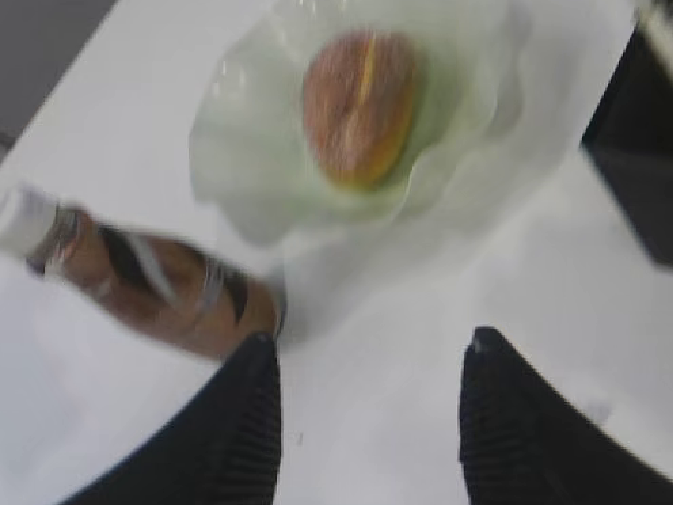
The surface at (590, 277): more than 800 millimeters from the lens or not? no
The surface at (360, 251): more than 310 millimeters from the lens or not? yes
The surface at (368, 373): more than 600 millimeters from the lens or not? no
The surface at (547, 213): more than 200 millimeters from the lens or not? yes
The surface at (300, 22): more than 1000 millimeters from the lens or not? no
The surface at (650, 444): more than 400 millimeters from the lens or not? no
